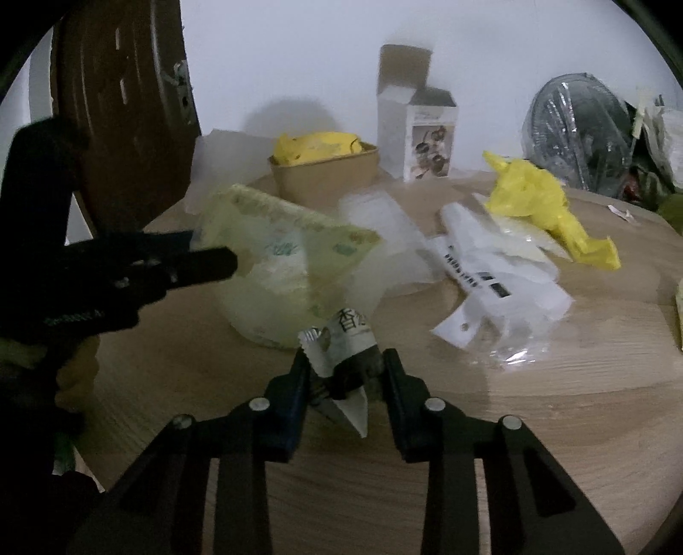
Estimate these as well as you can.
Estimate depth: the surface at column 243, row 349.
Maybe 17.3 cm.
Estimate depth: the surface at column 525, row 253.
Maybe 17.2 cm.
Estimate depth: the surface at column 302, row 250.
Maybe 15.0 cm.
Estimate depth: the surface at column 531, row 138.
Maybe 51.3 cm.
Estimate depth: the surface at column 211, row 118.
Maybe 52.4 cm.
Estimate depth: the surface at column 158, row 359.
Maybe 16.8 cm.
